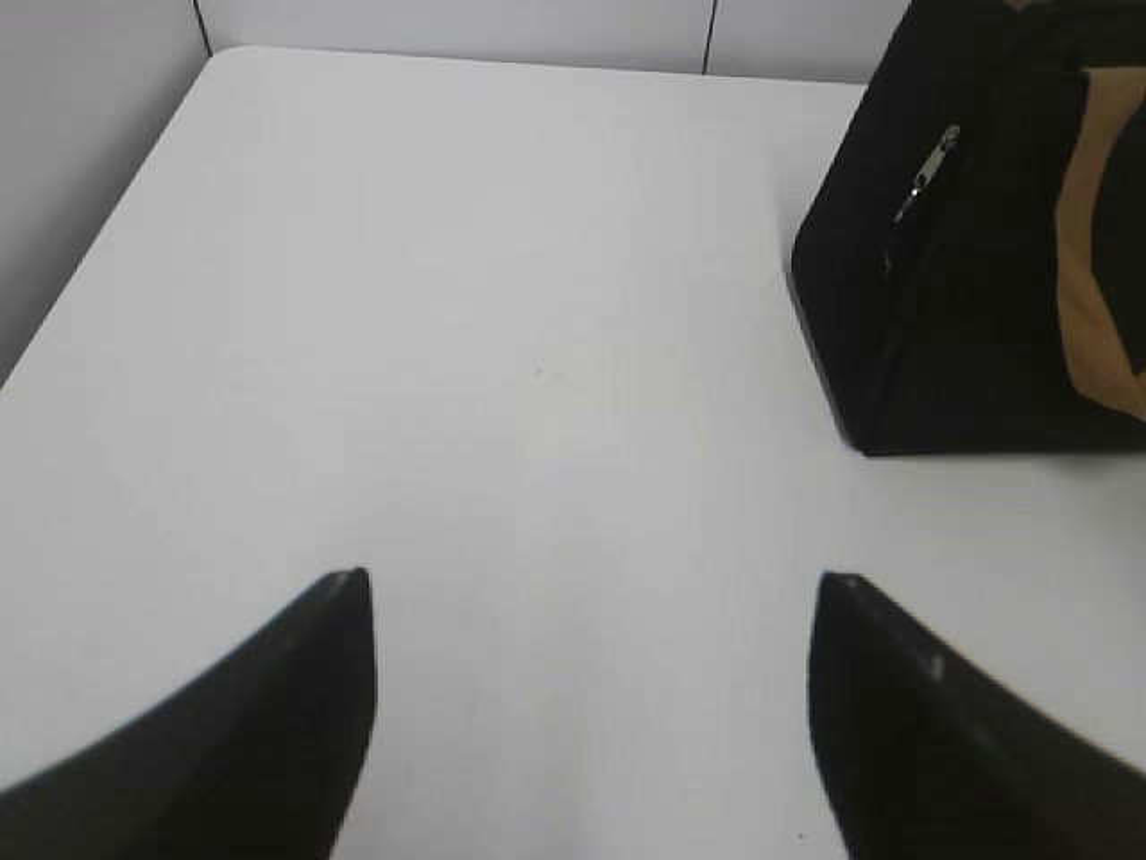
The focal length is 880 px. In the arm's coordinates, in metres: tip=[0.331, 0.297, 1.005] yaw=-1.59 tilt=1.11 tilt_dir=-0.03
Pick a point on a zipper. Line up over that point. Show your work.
Zipper: pixel (932, 172)
Where the gripper would land: below the picture
Gap right in the picture ≈ 0.146 m
Gap up in the picture ≈ 0.262 m
Picture right, in the arm's axes = (cos(yaw), sin(yaw)) = (cos(-1.59), sin(-1.59)) = (-0.019, -1.000)
Picture up, in the arm's axes = (-sin(yaw), cos(yaw)) = (1.000, -0.019)
Move = gap right × picture right + gap up × picture up = 0.146 × (-0.019, -1.000) + 0.262 × (1.000, -0.019) = (0.259, -0.151) m
New position = tip + move = (0.331, 0.297) + (0.259, -0.151) = (0.590, 0.146) m
Distance to move = √(0.259² + (-0.151)²) = 0.300 m
Already lined up (within 0.02 m)? 0.300 ≥ 0.02, so no
